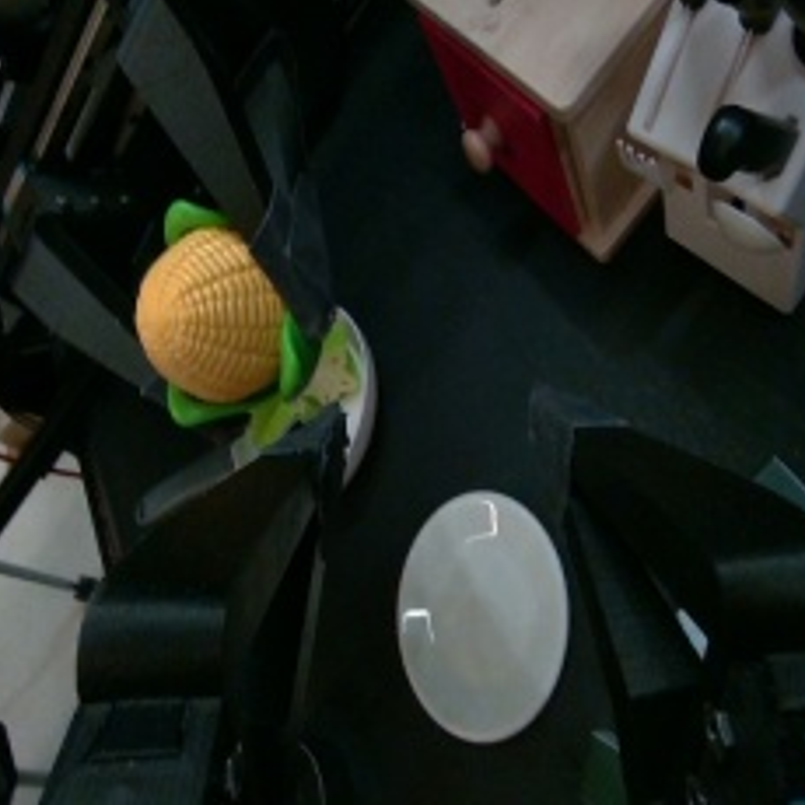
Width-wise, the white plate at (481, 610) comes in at 0.098 m.
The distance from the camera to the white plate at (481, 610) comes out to 0.303 m.
